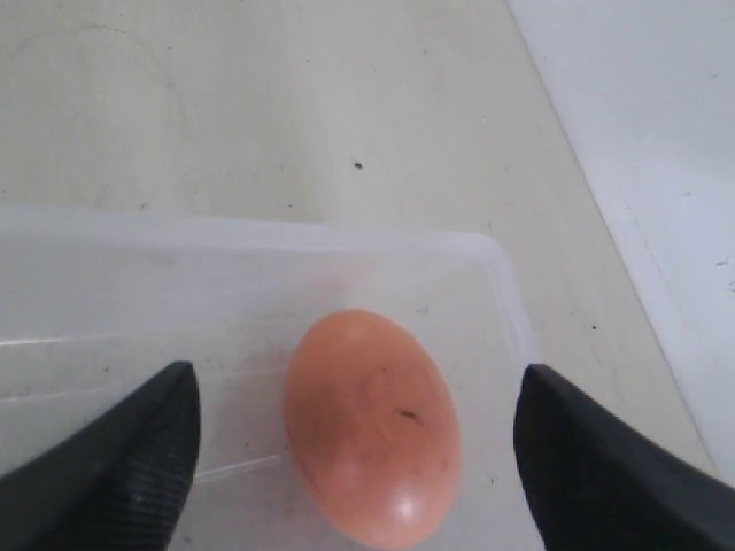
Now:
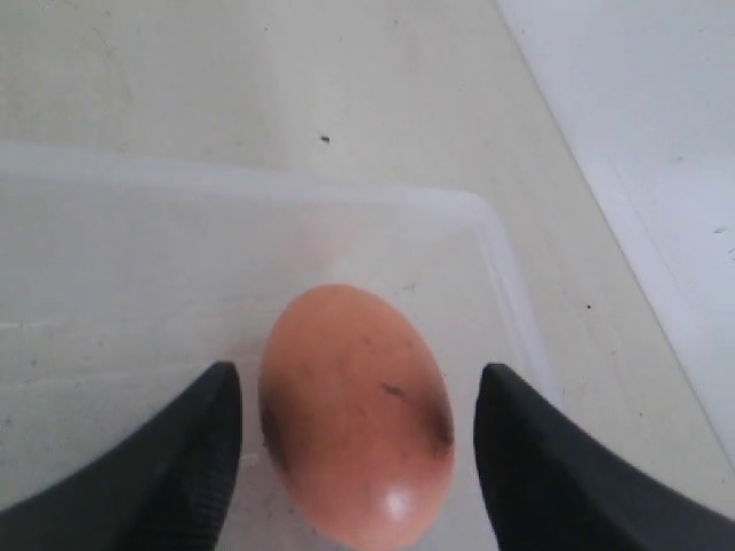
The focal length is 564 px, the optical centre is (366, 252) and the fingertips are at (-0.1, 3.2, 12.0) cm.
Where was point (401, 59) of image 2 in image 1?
[428, 85]
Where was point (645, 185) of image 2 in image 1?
[653, 213]
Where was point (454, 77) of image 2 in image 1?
[476, 102]
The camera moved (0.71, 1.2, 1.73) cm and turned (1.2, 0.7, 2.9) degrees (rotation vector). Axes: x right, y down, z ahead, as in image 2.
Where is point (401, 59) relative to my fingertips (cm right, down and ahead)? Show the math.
Match in image 1: (428, 85)
Lens distortion: small
Corrected for the turn = (428, 85) rotated by (-1.2, -0.7, -2.9) degrees = (413, 95)
Shift in y = 95 - 59 = 36 px
Pixels from centre = 95 - 252 = -157 px
Depth = (focal length * move down - pixels from centre * move ahead) / shift = (564 * 1.2 - (-157) * 1.73) / 36 = (676.8 - (-271.61)) / 36 = 948.41 / 36 = 26.3 cm
Right of the camera = (x - centre x) * depth / focal length = (401 - 366) * 26.3 / 564 = 1.6 cm
Down from the camera = (y - centre y) * depth / focal length = (59 - 252) * 26.3 / 564 = -9.0 cm
Offset = (right, down, depth) - fingertips = (1.6, -9.0, 26.3) - (-0.1, 3.2, 12.0) = (1.7, -12.2, 14.3) cm
Would the fingertips close on that exact spot? no
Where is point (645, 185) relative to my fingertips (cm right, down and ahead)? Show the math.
Match in image 1: (653, 213)
Lens distortion: small
Corrected for the turn = (653, 213) rotated by (-1.2, -0.7, -2.9) degrees = (642, 211)
Shift in y = 211 - 185 = 26 px
Pixels from centre = 211 - 252 = -41 px
Depth = (focal length * move down - pixels from centre * move ahead) / shift = (564 * 1.2 - (-41) * 1.73) / 26 = (676.8 - (-70.93)) / 26 = 747.73 / 26 = 28.8 cm
Right of the camera = (x - centre x) * depth / focal length = (645 - 366) * 28.8 / 564 = 14.2 cm
Down from the camera = (y - centre y) * depth / focal length = (185 - 252) * 28.8 / 564 = -3.4 cm
Offset = (right, down, depth) - fingertips = (14.2, -3.4, 28.8) - (-0.1, 3.2, 12.0) = (14.3, -6.6, 16.8) cm
Would the fingertips close on that exact spot? no
